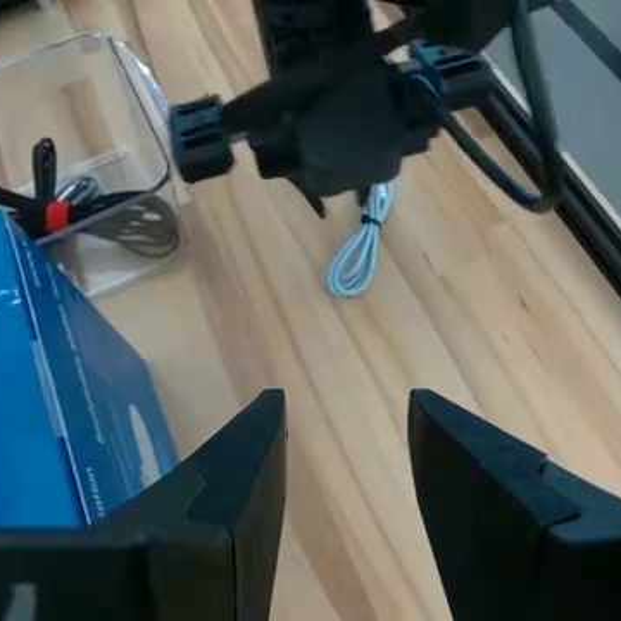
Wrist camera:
- Where does the blue box near [19, 437] sit laterally compared with the fingertips?
[A] left by 4.1 inches [B] right by 4.1 inches
- A
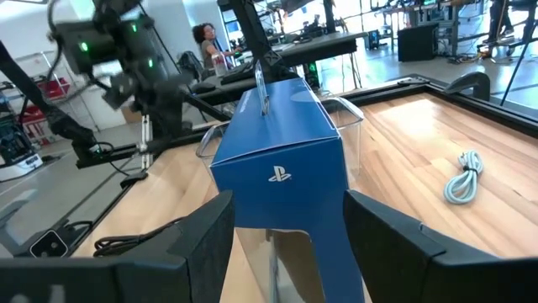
- Where does the blue box near [279, 163] sit laterally compared with the fingertips? Give it in inches.
- left by 0.2 inches
